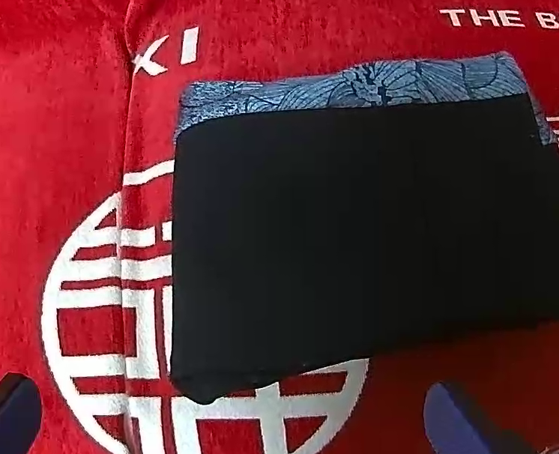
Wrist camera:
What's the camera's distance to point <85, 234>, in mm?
374 mm.
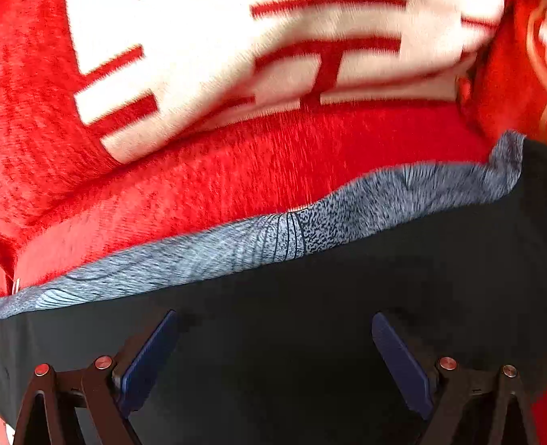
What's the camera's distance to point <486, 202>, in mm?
125 mm.
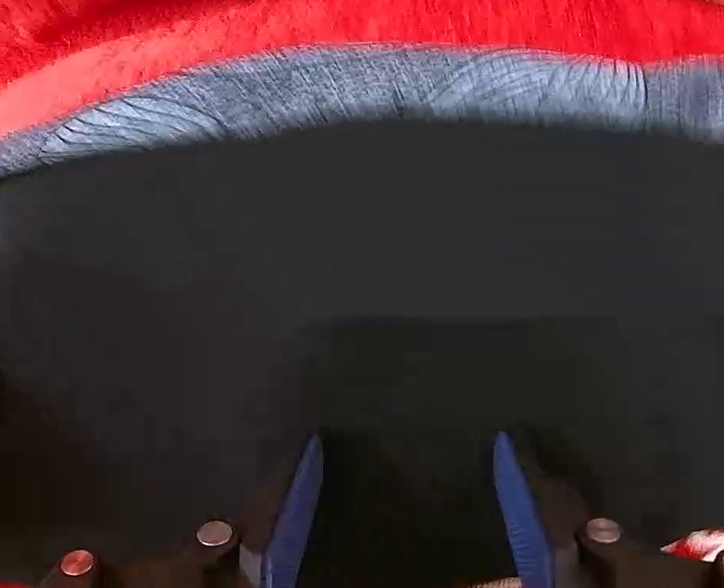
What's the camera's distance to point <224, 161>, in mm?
151 mm.
